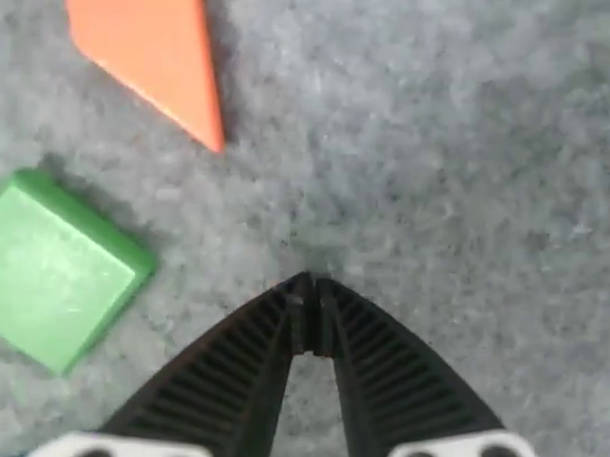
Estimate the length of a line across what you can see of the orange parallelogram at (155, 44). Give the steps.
Actual span ≈ 2.5 cm
Edge pixels: (84, 55), (209, 36)
Span in the image = √((209 − 84)² + (55 − 36)²) = 126 px
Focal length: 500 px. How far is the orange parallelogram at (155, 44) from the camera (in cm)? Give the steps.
Distance = focal length × actual span ÷ span in the image = 500 × 2.5 ÷ 126 = 9.9 cm
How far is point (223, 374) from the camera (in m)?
0.092
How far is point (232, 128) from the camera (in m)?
0.115
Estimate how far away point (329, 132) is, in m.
0.116
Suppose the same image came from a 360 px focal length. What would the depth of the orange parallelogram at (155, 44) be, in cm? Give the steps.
Distance = focal length × actual span ÷ span in the image = 360 × 2.5 ÷ 126 = 7.1 cm
